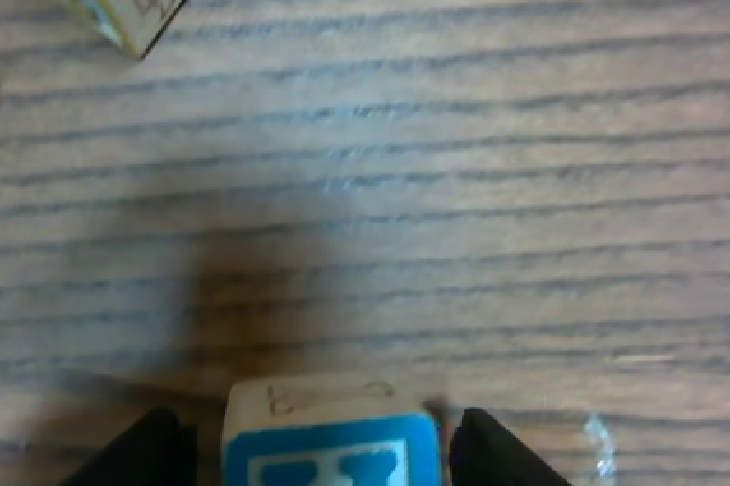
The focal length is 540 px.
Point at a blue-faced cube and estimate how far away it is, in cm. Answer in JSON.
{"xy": [331, 439], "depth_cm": 7.5}
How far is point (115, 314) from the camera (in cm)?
10.0
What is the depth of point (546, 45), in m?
0.108
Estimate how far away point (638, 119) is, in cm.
11.0
